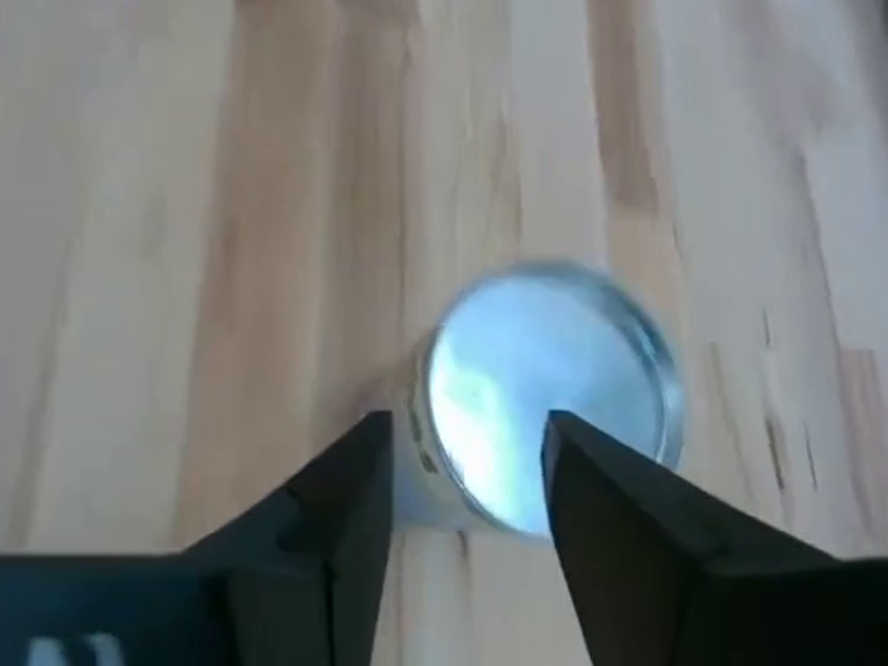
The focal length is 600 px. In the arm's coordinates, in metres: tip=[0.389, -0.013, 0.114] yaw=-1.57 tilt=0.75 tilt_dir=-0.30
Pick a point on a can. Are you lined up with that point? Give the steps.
Can: pixel (542, 345)
Going straight down, the gripper lands at: (445, 450)
Gap right in the image ≈ 0.022 m
Gap up in the image ≈ 0.023 m
Image right, in the arm's axes = (cos(yaw), sin(yaw)) = (cos(-1.57), sin(-1.57)) = (0.001, -1.000)
Image up, in the arm's axes = (-sin(yaw), cos(yaw)) = (1.000, 0.001)
Move = gap right × image right + gap up × image up = 0.022 × (0.001, -1.000) + 0.023 × (1.000, 0.001) = (0.023, -0.022) m
Target = tip + move = (0.389, -0.013) + (0.023, -0.022) = (0.412, -0.035) m
Length of the move = √(0.023² + (-0.022)²) = 0.032 m
Lined up (within 0.02 m)? 0.032 ≥ 0.02, so no
